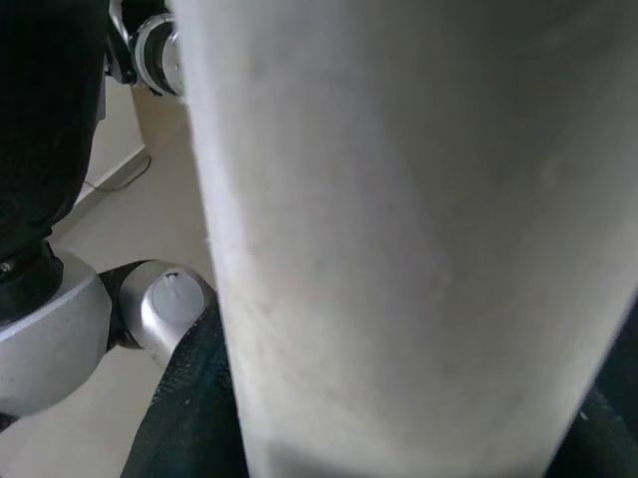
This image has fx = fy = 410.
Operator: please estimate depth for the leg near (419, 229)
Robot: About 45 millimetres.
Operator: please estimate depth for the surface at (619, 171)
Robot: About 43 millimetres.
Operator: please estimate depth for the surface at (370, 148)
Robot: About 42 millimetres.
